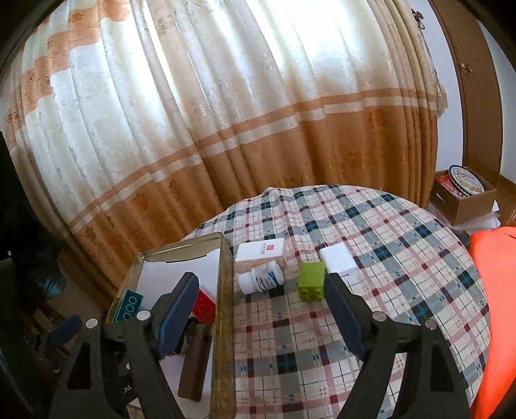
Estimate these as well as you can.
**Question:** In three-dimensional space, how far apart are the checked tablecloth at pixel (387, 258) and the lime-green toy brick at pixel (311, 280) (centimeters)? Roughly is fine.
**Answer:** 12 cm or so.

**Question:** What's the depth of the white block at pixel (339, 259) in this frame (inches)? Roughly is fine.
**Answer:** I'd say 9 in.

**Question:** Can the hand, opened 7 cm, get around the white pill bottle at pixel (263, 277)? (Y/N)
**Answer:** Y.

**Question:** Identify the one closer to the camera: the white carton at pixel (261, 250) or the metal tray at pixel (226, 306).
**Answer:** The metal tray.

